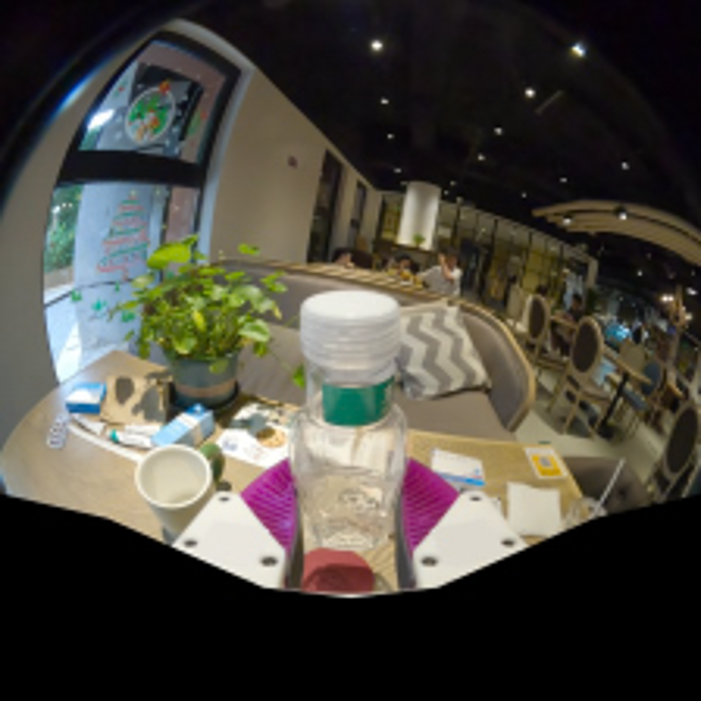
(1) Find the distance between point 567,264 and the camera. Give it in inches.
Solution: around 182.3 inches
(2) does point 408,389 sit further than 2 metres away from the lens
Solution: no
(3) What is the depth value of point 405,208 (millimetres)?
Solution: around 4496 millimetres
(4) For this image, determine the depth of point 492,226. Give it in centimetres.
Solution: around 497.6 centimetres
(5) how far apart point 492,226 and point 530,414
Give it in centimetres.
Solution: around 465.1 centimetres
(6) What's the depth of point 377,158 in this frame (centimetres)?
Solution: around 390.5 centimetres
